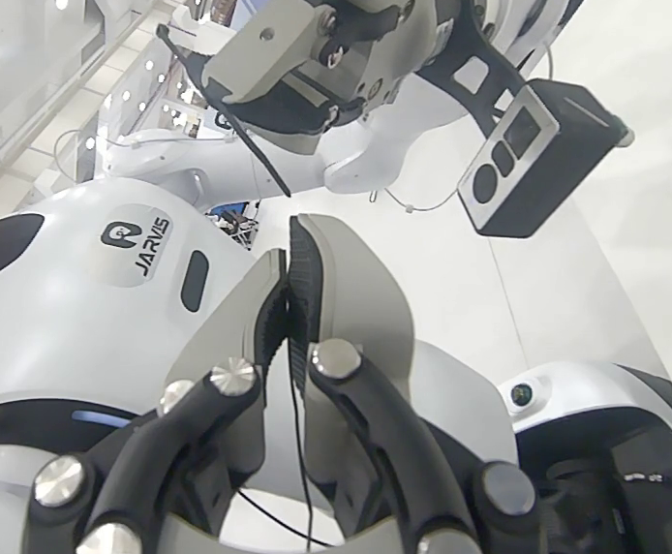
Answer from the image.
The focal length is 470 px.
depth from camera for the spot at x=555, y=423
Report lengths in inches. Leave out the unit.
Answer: 34.4
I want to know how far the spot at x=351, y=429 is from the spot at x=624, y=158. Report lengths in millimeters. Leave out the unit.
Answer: 585
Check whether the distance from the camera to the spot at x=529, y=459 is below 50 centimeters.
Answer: no
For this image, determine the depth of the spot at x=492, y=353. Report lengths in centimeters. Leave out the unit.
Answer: 154.7
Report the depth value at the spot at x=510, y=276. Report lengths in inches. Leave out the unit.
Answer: 62.9
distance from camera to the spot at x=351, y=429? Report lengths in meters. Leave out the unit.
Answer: 0.084
